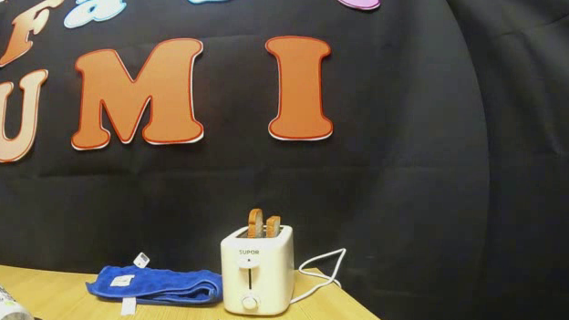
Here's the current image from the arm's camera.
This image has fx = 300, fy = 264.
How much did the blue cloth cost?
Can't tell from the photo.

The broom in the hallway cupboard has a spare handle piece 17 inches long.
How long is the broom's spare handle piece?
The spare handle piece is 17 inches long.

Which one is closer up, the surface at (393, 278) or the folded blue cloth near (156, 283)?
the folded blue cloth near (156, 283)

Which one is less deep in the scene, the surface at (387, 30) or the surface at (464, 57)?
the surface at (464, 57)

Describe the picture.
A white toaster holding two slices of bread sits on a wooden table beside a folded blue cloth, in front of a black backdrop with large orange letters.

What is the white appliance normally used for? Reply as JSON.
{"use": "toasting bread"}

For the cream toaster near (256, 270) and the surface at (118, 40), which is farther from the camera?
the surface at (118, 40)

